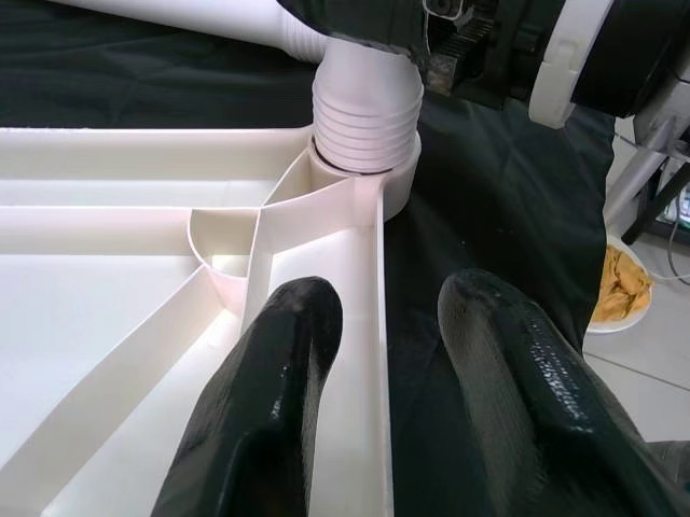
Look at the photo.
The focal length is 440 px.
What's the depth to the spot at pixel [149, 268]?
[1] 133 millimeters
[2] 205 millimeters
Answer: [2]
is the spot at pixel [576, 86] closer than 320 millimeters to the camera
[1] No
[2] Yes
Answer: [2]
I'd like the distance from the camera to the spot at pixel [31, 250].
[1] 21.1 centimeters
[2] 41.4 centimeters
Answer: [1]
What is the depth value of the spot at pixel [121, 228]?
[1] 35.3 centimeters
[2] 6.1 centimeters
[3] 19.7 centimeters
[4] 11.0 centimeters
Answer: [3]
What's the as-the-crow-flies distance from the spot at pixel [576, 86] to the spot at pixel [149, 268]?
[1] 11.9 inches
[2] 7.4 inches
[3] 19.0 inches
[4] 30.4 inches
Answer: [2]
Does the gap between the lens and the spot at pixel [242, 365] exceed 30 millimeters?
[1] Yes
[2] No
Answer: [1]
